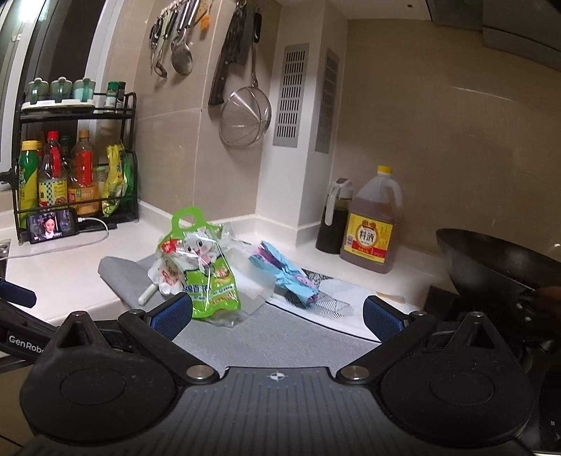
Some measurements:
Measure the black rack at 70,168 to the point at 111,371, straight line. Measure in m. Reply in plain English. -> About 0.801 m apart.
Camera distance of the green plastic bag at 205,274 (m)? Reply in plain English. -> 0.373 m, roughly.
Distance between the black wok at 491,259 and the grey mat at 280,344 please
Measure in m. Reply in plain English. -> Straight line: 0.456 m.
